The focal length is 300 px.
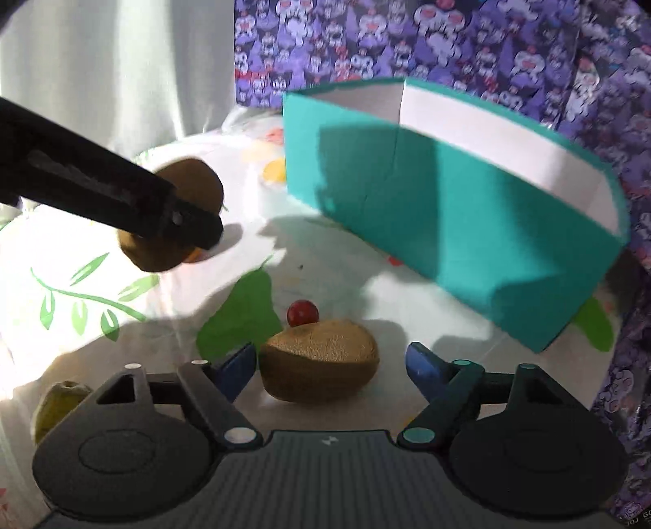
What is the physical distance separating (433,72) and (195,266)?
0.372m

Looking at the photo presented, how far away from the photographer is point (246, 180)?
1.102ft

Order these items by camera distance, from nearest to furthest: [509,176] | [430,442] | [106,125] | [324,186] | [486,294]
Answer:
[430,442]
[509,176]
[486,294]
[324,186]
[106,125]

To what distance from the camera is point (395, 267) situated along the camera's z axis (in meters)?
0.243

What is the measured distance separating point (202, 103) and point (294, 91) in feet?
0.912

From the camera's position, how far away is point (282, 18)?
328 mm

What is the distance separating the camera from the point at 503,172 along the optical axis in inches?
5.64

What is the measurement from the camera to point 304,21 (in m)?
0.324

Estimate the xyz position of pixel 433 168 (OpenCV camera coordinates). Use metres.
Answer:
(0.066, -0.067, 0.176)

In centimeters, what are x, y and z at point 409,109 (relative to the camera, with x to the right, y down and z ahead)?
(11.1, -22.9, 36.5)

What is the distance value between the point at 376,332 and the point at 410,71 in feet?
1.146

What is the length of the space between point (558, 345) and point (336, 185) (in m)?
0.232

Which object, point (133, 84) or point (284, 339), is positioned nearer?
point (284, 339)

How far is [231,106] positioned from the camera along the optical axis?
457 millimetres

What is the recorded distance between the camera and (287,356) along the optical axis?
146 mm

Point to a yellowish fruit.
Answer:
[56, 402]

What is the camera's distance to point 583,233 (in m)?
0.123

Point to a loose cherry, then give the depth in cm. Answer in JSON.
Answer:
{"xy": [302, 312], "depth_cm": 19.2}

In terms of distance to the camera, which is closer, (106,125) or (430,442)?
(430,442)
